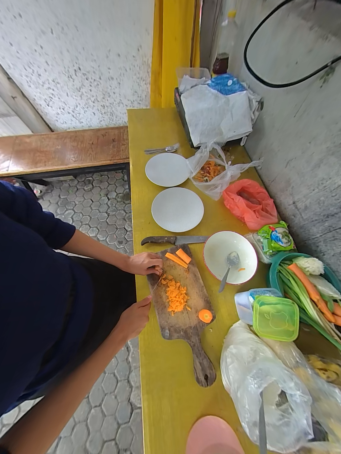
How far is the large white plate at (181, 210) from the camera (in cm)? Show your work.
Edge pixels: (151, 210), (204, 210)
Actual size across the line of sight ≈ 21.2 cm
Size in pixels = 204 - 151 = 53 px
Focal length ≈ 140 px
Distance from the camera = focal length · actual size / size in pixels = 140 · 21.2 / 53 = 56.0 cm
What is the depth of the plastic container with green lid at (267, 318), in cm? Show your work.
Edge pixels: (237, 314), (299, 314)
Actual size across the line of sight ≈ 16.8 cm
Size in pixels = 299 - 237 = 62 px
Distance from the camera = focal length · actual size / size in pixels = 140 · 16.8 / 62 = 37.9 cm
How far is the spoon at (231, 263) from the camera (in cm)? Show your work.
Edge pixels: (232, 252), (221, 292)
Actual size across the line of sight ≈ 13.2 cm
Size in pixels = √((232 - 221)² + (292 - 252)²) = 41 px
Distance from the camera = focal length · actual size / size in pixels = 140 · 13.2 / 41 = 45.1 cm
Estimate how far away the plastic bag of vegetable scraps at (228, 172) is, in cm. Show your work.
Edge pixels: (212, 199), (262, 159)
Actual size across the line of sight ≈ 26.6 cm
Size in pixels = √((262 - 212)² + (199 - 159)²) = 64 px
Distance from the camera = focal length · actual size / size in pixels = 140 · 26.6 / 64 = 58.2 cm
